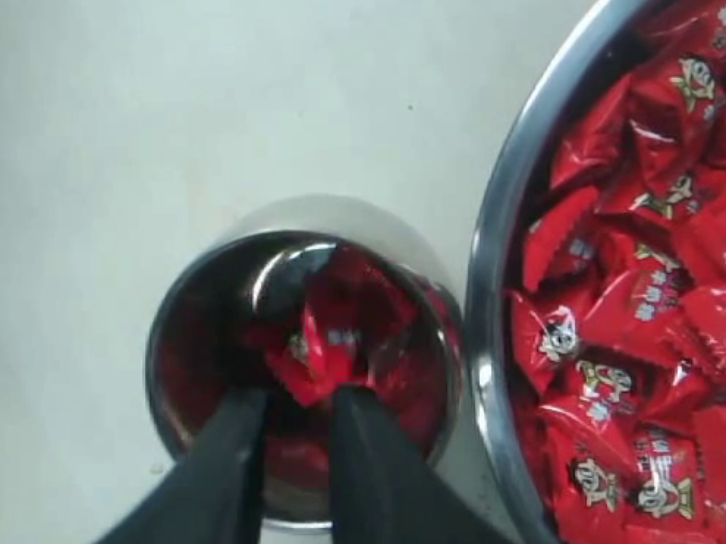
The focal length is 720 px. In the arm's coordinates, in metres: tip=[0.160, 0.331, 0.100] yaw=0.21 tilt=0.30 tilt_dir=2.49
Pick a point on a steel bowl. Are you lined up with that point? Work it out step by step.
Steel bowl: at (593, 56)
Where the gripper would land: (353, 323)
Offset right in the image: about 0.056 m
Offset up in the image: about 0.071 m
Image right, in the arm's axes = (cos(yaw), sin(yaw)) = (cos(0.21), sin(0.21)) = (0.978, 0.208)
Image up, in the arm's axes = (-sin(yaw), cos(yaw)) = (-0.208, 0.978)
Move = offset right * image right + offset up * image up = 0.056 * (0.978, 0.208) + 0.071 * (-0.208, 0.978) = (0.040, 0.081) m
Goal = tip + move = (0.160, 0.331) + (0.040, 0.081) = (0.200, 0.412) m
Length of the move = sqrt(0.040^2 + 0.081^2) = 0.090 m
Lined up (within 0.02 m)? 0.090 >= 0.02, so no
